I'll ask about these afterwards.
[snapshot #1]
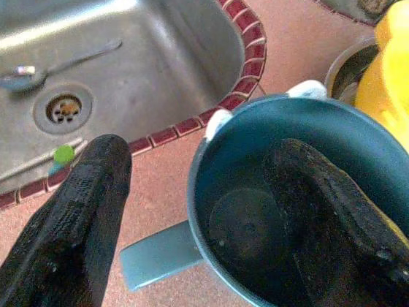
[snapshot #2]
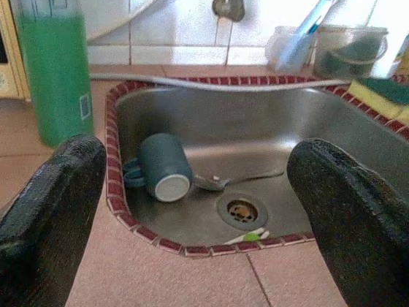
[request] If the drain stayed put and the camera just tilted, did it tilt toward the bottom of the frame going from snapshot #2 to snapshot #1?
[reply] yes
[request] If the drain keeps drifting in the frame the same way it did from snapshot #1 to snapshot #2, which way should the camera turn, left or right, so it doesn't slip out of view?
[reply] right
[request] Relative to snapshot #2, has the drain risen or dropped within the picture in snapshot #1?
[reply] risen
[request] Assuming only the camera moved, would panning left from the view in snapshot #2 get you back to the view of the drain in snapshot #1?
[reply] no
